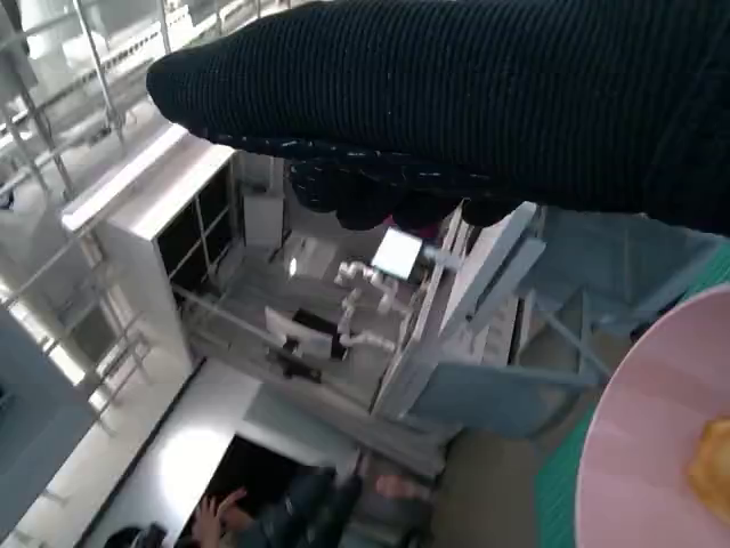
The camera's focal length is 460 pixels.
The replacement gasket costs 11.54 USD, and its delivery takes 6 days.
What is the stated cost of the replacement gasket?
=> 11.54 USD
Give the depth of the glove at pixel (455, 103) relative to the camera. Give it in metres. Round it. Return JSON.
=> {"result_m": 0.07}
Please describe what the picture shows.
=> The picture shows a tilted view of an indoor workspace with a dark gloved hand across the top, a pink dish holding a golden-brown item at the right, and white robotic arms, screens and metal railings in the background.
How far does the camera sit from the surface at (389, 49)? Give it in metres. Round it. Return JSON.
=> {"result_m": 0.07}
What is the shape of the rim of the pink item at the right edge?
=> Rounded, like part of a circle
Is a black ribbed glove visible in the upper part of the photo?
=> Yes, a black ribbed glove extends across the upper part of the photo.
